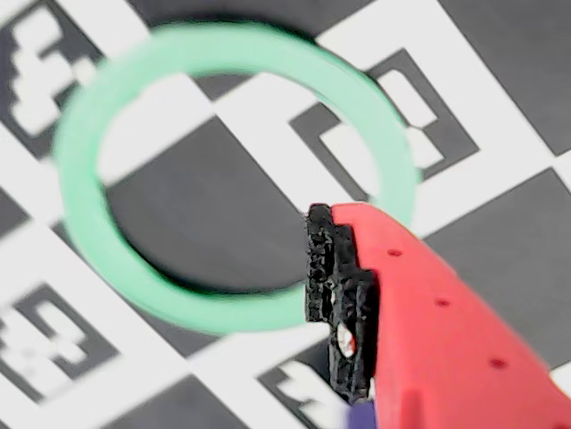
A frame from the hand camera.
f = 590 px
Q1. Which has more distance from the camera: the spot at pixel (310, 171) or the spot at pixel (110, 374)?
A1. spot at pixel (110, 374)

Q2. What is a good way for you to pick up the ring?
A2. Pinch its rim, one finger inside the hole.

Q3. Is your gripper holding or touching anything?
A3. The gripper finger overlaps the green ring in view, but I can't tell whether it is touching it.

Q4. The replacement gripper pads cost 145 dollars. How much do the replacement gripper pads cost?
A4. 145 dollars

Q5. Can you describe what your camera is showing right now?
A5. A red gripper finger with a black textured pad reaches over a light green ring lying on a black and white checkered board with square markers.

